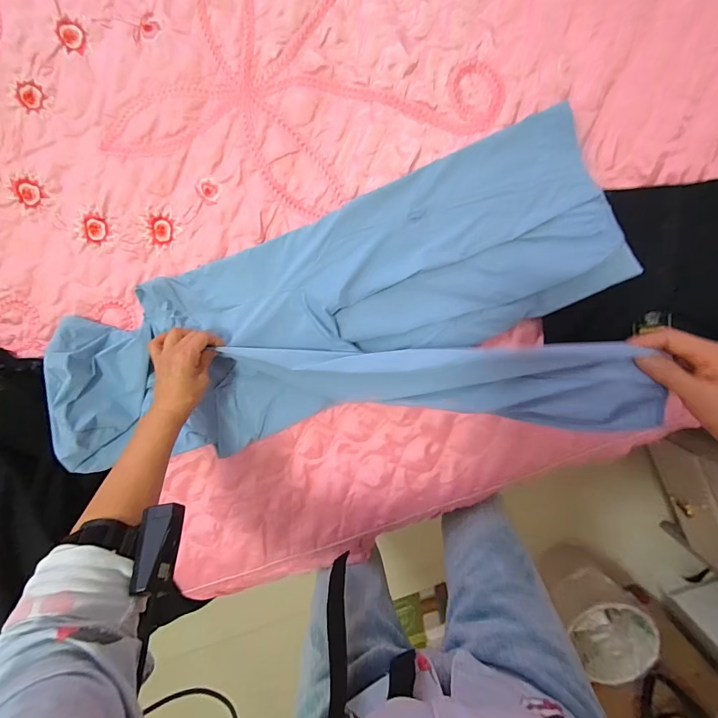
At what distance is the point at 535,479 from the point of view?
4.657 feet

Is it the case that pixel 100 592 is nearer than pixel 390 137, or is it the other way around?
pixel 100 592

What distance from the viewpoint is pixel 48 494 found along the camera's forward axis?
0.572 metres

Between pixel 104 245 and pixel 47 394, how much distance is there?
9.38 inches

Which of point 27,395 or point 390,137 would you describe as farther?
point 27,395

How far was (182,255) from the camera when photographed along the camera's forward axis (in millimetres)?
544

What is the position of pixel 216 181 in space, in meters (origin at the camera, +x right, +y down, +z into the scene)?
(-0.210, -0.264, 0.515)

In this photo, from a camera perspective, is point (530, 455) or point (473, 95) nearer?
point (473, 95)

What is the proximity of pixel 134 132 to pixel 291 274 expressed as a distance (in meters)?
0.321

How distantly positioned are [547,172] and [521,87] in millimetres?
120

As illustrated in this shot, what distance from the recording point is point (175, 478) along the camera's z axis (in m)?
0.623

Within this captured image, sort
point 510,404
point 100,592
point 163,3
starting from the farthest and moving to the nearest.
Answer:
point 163,3 > point 510,404 > point 100,592

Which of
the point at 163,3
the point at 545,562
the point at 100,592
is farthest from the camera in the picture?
the point at 545,562

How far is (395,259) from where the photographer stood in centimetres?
50.8

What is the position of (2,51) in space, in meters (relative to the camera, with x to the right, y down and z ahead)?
(-0.529, -0.458, 0.497)

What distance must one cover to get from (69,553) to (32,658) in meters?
0.081

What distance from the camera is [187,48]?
482mm

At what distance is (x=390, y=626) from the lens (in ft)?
1.867

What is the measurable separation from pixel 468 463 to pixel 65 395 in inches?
23.92

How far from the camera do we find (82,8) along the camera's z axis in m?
0.481

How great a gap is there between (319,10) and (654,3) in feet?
1.439

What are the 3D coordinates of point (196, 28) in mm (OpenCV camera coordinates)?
(-231, -473, 479)

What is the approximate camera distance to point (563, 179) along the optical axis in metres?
0.473
